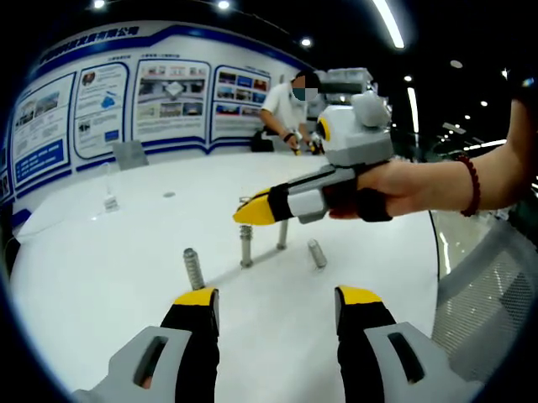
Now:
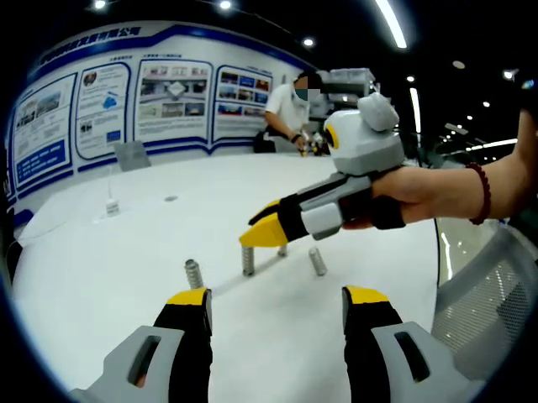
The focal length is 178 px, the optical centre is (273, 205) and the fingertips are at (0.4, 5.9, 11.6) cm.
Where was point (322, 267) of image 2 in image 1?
[322, 260]
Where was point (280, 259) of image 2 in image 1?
[279, 252]
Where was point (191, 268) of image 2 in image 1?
[189, 257]
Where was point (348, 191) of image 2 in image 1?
[332, 180]
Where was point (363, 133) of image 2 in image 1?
[353, 128]
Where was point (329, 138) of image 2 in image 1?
[323, 133]
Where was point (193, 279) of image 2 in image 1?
[192, 268]
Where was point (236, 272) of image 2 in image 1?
[234, 263]
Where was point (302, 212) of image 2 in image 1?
[288, 196]
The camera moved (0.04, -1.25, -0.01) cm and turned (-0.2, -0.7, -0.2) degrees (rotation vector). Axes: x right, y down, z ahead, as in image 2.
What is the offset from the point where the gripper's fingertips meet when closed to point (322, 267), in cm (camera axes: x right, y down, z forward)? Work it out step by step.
In image 1: (322, 260)
Lens distortion: small
Corrected for the turn = (322, 260) rotated by (0.2, 0.7, 0.2) degrees = (324, 260)
Shift in y = 260 - 267 = -7 px, too small to triangulate
Depth ≈ 23.6 cm
Right of the camera ≈ 7.0 cm
Down from the camera ≈ 8.8 cm
From the fingertips = (right, down, depth) - fingertips = (7.0, 8.8, 23.6) - (0.4, 5.9, 11.6) = (6.6, 2.9, 12.0) cm
Between the fingers? no
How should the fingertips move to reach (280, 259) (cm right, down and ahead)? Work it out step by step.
In image 1: (279, 252)
Lens distortion: small
Corrected for the turn = (279, 252) rotated by (0.2, 0.7, 0.2) degrees = (281, 251)
Shift in y = 251 - 259 = -8 px, too small to triangulate
Depth ≈ 26.3 cm
Right of the camera ≈ 1.1 cm
Down from the camera ≈ 8.3 cm
From the fingertips = (right, down, depth) - fingertips = (1.1, 8.3, 26.3) - (0.4, 5.9, 11.6) = (0.7, 2.4, 14.7) cm
Between the fingers? no
